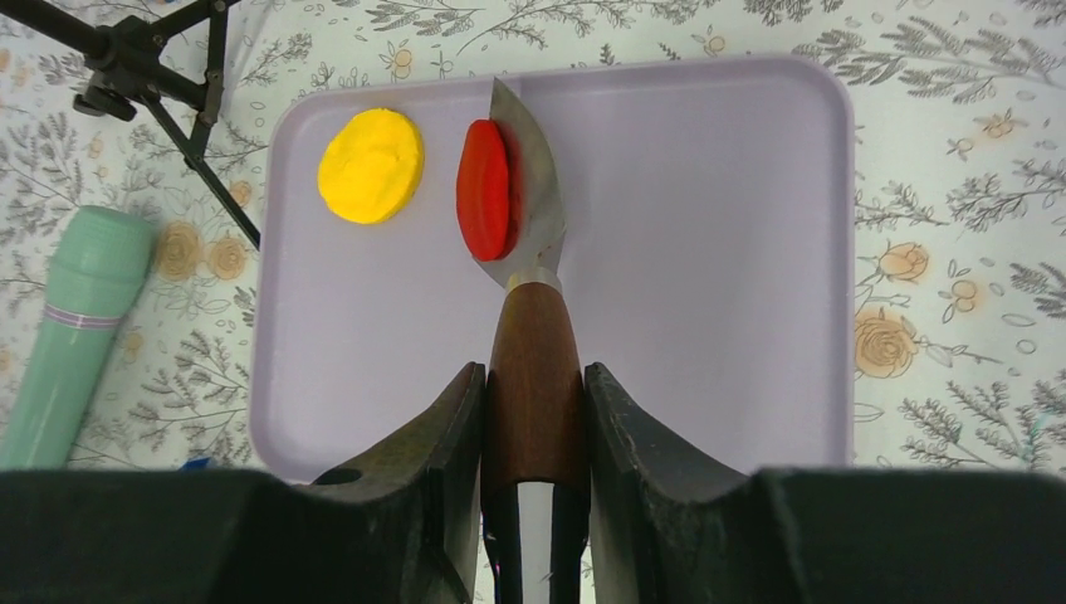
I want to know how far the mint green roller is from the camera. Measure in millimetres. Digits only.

319

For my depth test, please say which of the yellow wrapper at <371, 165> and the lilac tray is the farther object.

yellow wrapper

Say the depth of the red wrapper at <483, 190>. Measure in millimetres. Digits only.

240

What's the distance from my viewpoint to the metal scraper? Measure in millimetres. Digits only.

217

